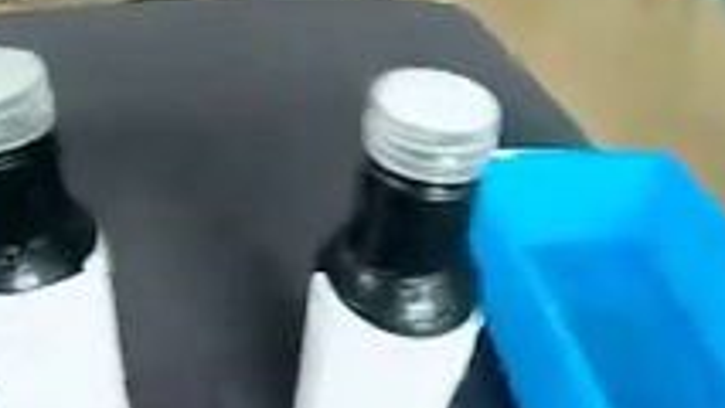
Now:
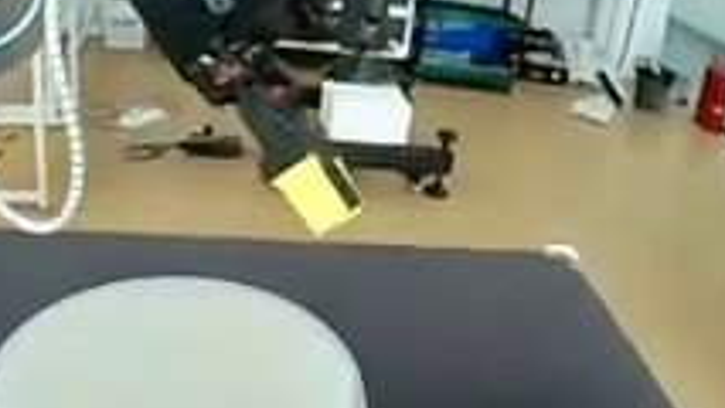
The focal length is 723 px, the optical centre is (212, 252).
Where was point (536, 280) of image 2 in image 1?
[432, 22]
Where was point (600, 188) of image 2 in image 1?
[546, 18]
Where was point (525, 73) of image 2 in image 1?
out of view
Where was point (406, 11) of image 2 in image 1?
out of view
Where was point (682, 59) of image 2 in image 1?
out of view
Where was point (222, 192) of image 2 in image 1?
hidden
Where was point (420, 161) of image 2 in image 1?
out of view
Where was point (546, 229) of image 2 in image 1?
hidden
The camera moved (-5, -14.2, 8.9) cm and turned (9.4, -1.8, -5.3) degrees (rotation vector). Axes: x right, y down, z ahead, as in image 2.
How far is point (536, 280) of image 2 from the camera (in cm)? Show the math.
In image 1: (432, 22)
Lens distortion: too large to triangulate
Estimated depth ≈ 69.3 cm
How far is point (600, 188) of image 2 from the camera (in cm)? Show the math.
In image 1: (546, 18)
Lens distortion: too large to triangulate
Estimated depth ≈ 274.1 cm
